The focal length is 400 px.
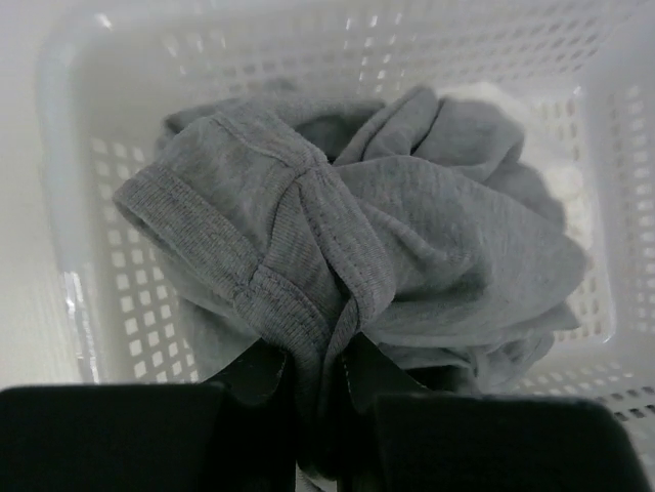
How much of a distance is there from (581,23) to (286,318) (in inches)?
9.25

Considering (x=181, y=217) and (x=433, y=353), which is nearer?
(x=181, y=217)

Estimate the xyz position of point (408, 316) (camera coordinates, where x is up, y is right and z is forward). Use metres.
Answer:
(-0.021, 0.026, 0.126)

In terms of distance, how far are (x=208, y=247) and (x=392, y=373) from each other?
2.05 inches

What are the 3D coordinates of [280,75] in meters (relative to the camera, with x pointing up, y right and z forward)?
(0.093, -0.025, 0.214)

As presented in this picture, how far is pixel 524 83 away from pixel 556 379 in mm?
202

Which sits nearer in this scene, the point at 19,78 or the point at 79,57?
the point at 79,57

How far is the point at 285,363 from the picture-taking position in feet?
0.285

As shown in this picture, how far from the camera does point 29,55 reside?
26.8 cm

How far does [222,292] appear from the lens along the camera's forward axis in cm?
9.7

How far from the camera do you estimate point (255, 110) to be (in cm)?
11.5

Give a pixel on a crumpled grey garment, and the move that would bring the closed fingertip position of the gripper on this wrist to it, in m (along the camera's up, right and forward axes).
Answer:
[389, 236], offset (0.024, 0.022, -0.029)

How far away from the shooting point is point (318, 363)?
0.303ft

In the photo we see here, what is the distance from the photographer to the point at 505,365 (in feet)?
0.578

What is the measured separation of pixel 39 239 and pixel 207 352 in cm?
22.1

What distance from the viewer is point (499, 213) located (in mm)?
145

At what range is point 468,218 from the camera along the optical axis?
131 millimetres

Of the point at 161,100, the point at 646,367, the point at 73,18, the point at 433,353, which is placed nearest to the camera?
the point at 433,353
